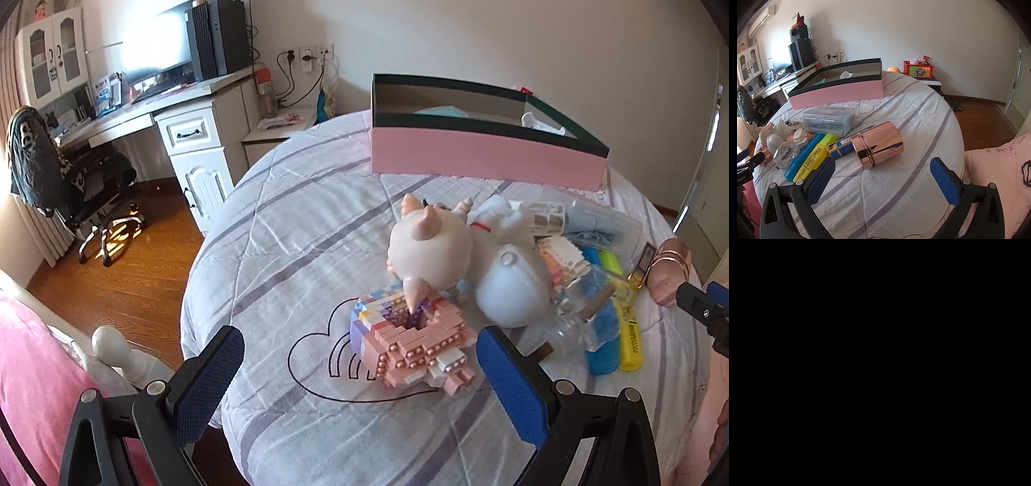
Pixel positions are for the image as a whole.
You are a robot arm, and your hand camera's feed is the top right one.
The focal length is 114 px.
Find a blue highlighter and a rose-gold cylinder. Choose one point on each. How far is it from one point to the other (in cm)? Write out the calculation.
Blue highlighter: pixel (801, 160), depth ≈ 13.5 cm
Rose-gold cylinder: pixel (880, 145), depth ≈ 12.2 cm
Offset in the image plane ≈ 12.5 cm
Depth offset = 13.5 − 12.2 = 1.3 cm
Straight-line distance = √(offset in the image plane² + depth offset²) = √(12.5² + 1.3²) = 12.6 cm
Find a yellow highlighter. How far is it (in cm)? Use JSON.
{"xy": [814, 158], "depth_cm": 13.8}
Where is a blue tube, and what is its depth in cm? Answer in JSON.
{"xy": [847, 147], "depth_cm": 15.3}
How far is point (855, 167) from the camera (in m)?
0.139
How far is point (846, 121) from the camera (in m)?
0.169
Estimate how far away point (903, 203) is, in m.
0.100
